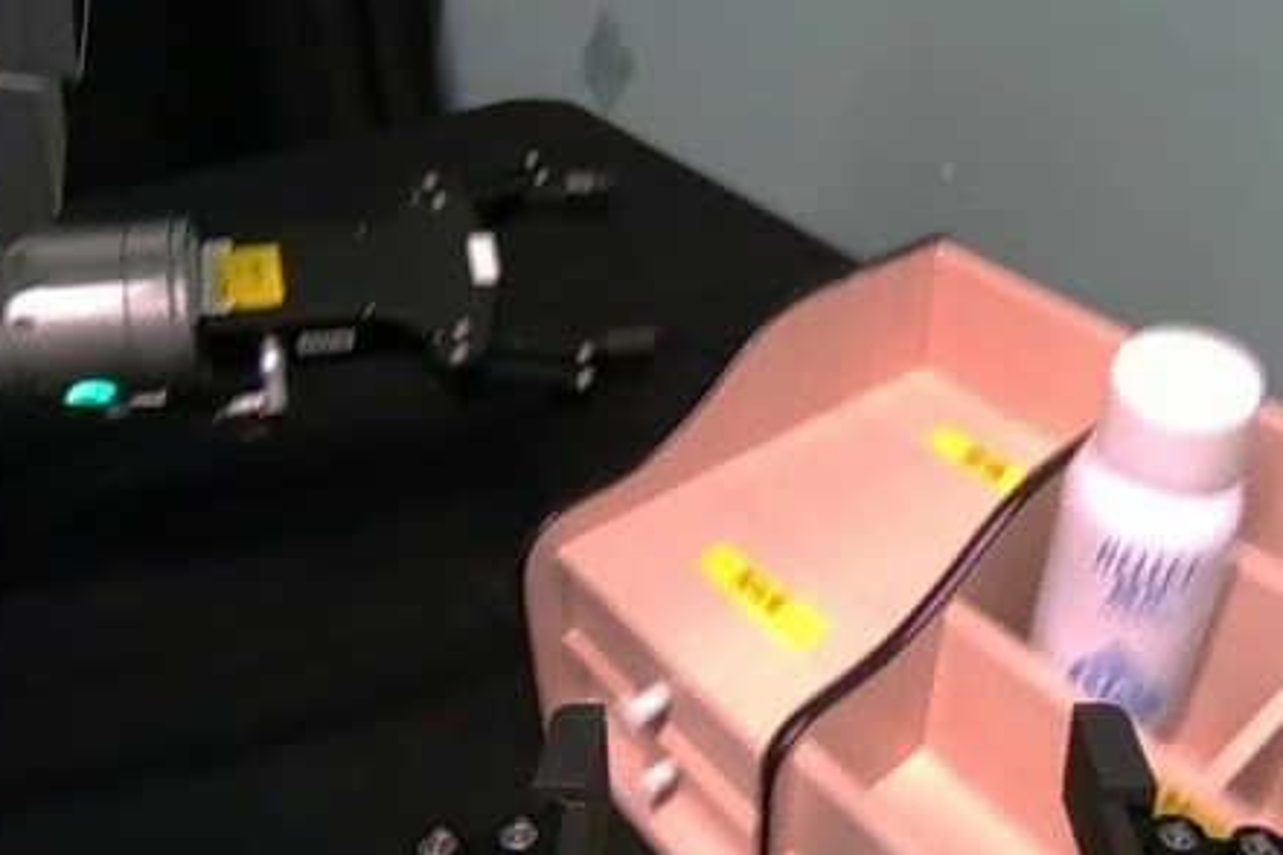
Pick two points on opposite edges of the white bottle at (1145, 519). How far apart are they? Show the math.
True span ≈ 4.0 cm
Opposite edges: (1062, 497), (1231, 543)
Span in the image = sqrt((1231 - 1062)^2 + (543 - 497)^2) = 175 px
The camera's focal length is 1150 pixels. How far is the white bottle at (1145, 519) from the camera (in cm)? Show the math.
Depth = focal length * true span / span in the image = 1150 * 4.0 / 175 = 26.3 cm
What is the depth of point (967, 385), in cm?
44.1
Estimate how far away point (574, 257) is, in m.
0.699
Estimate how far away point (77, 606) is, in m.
0.444
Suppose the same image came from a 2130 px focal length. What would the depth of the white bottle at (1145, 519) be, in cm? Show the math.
Depth = focal length * true span / span in the image = 2130 * 4.0 / 175 = 48.7 cm
